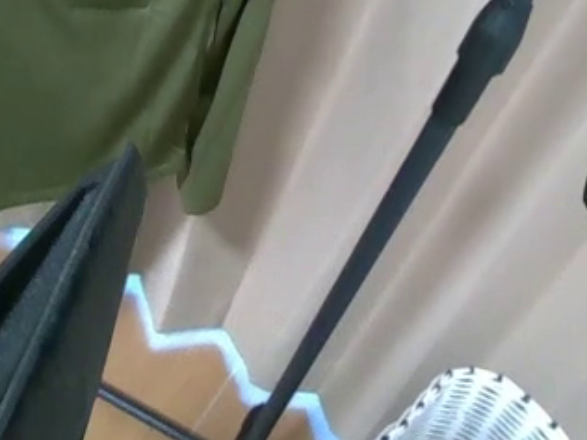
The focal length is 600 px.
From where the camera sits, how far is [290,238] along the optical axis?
2.946 ft

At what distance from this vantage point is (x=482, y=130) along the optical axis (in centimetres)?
72.7

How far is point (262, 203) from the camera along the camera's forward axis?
891mm

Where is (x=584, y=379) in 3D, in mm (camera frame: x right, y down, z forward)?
(336, 185, 674)

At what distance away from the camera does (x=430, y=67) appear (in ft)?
2.285

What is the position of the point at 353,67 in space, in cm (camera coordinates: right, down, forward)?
(7.5, -18.5, 72.2)

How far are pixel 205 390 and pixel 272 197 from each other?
0.323 m

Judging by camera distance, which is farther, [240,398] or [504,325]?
[240,398]

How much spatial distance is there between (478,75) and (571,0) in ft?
1.056

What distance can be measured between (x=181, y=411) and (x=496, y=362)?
1.555ft

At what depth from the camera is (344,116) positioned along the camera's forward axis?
0.766 m

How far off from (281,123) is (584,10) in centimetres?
38.8

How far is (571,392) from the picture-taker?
682mm

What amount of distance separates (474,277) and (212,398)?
18.45 inches

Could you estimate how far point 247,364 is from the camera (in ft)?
3.305

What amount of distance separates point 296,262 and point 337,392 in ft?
0.748

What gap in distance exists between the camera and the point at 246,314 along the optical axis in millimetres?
988

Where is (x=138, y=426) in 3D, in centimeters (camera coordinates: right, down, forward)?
(-22.1, 29.6, 88.1)

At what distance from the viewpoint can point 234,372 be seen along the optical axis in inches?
39.01
